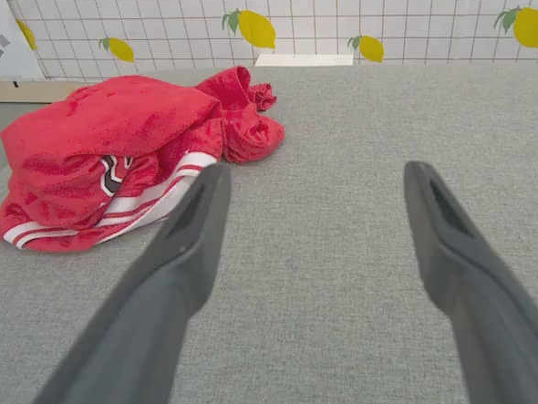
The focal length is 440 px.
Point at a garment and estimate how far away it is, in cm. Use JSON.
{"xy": [111, 149], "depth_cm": 26.7}
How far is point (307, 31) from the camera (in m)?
0.971
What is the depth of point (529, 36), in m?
0.924
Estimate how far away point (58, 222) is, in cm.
27.5
